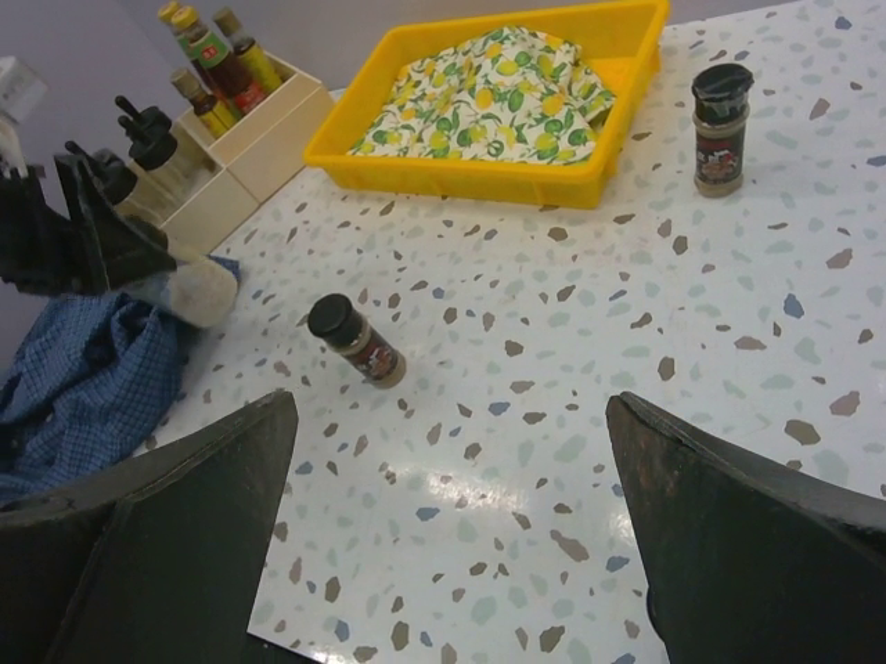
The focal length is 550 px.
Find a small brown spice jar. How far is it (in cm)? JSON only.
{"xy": [337, 324], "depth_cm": 42.6}
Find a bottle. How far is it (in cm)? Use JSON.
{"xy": [251, 54], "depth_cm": 76.1}
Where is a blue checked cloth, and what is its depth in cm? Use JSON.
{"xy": [93, 379], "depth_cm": 59.8}
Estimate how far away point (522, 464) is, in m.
0.424
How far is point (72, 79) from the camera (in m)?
0.790
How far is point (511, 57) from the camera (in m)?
0.580
